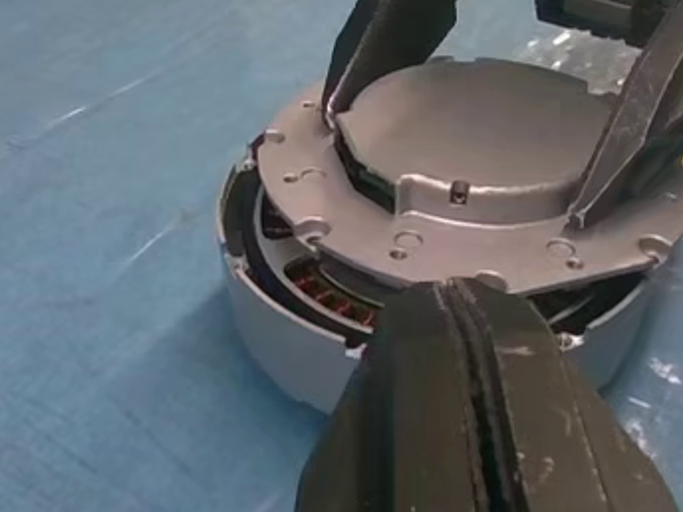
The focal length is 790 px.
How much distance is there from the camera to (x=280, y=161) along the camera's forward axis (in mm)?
165

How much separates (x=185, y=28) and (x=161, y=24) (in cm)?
1.1

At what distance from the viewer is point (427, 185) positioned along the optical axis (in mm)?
148

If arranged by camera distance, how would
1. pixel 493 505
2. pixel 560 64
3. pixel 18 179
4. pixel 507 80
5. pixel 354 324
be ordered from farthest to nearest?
pixel 560 64 → pixel 18 179 → pixel 507 80 → pixel 354 324 → pixel 493 505

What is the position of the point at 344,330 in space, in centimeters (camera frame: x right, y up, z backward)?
(0.1, -1.3, -14.1)

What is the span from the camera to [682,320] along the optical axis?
0.178 metres

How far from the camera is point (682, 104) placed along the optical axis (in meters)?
0.144

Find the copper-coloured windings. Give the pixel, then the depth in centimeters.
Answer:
(326, 294), 14.7 centimeters

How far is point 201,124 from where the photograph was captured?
25.1 centimetres

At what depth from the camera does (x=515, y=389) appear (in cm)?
7.1

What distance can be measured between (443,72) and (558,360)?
11.6cm

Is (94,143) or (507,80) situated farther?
(94,143)

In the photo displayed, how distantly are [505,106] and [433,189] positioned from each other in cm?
3.3

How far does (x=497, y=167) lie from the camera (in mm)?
151

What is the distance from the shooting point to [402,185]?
0.489 feet

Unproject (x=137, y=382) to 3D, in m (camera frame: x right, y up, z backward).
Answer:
(-0.044, -0.028, -0.172)

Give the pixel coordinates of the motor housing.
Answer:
[298,352]

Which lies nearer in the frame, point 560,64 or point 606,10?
point 606,10

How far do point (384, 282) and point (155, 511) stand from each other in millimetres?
61
